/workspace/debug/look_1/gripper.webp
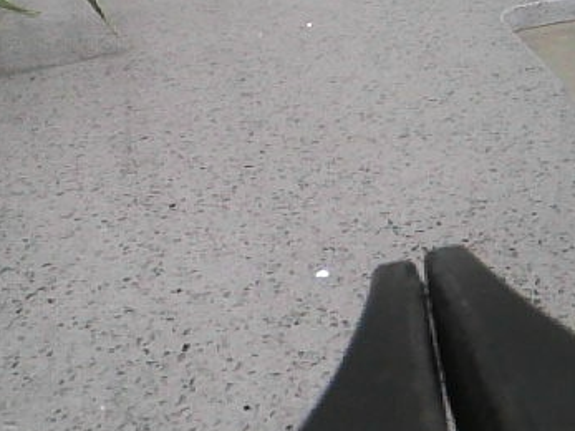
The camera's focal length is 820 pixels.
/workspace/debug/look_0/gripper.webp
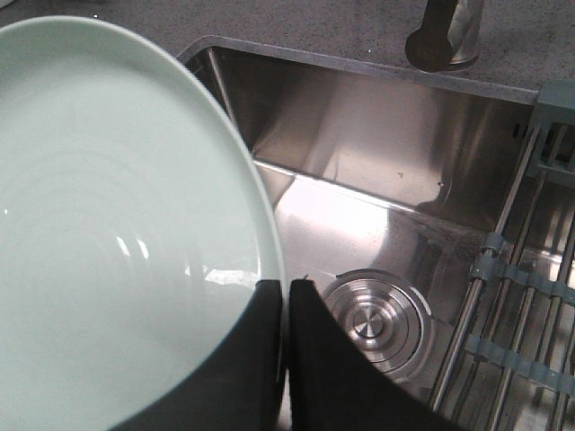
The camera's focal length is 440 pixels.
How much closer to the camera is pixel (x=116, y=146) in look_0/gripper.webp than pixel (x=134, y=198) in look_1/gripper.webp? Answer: 175 mm
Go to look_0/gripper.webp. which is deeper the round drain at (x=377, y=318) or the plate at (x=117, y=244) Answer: The round drain
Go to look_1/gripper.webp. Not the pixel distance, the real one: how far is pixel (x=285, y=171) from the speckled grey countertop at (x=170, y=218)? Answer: ~49 mm
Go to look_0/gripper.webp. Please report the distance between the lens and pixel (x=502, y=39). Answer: ~445 mm
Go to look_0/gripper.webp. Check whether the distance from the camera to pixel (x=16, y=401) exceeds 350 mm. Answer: Nope
